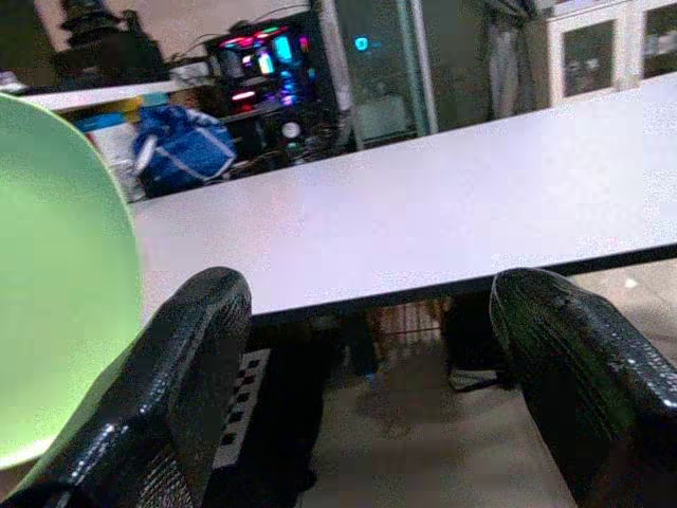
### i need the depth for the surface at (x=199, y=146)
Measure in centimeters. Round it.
117cm

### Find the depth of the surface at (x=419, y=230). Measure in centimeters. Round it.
48cm

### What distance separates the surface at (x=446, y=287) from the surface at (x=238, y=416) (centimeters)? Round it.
73cm

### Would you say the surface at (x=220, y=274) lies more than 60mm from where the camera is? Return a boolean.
true

